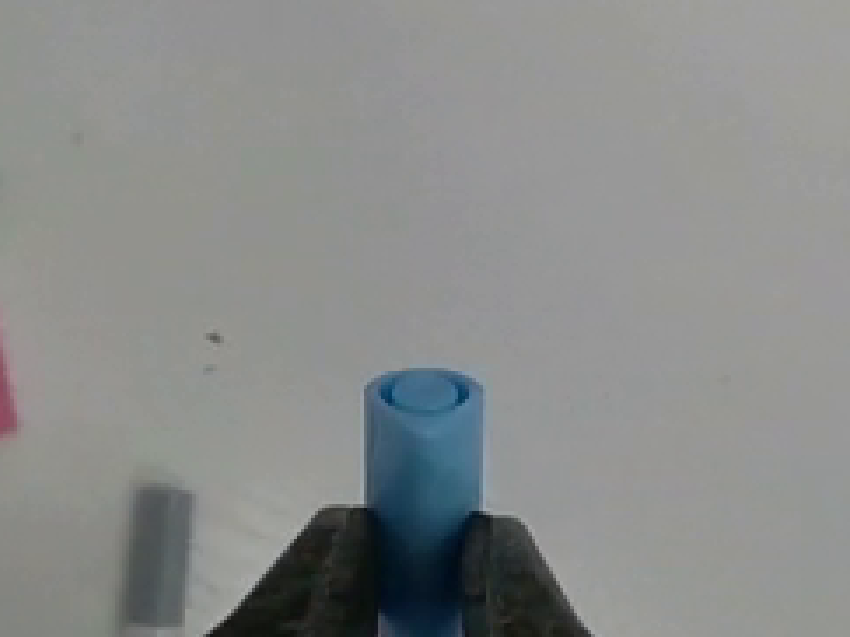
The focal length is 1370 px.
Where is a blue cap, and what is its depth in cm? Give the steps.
Position in the image: (421, 414)
Edge pixels: (372, 514), (473, 514)
Size in the image = 473 - 372 = 101 px
Actual size ~ 1.1 cm
Distance = focal length * actual size / size in the image = 1370 * 1.1 / 101 = 14.9 cm
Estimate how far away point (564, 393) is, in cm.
35.7
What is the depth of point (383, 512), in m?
0.143
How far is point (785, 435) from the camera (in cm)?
38.7
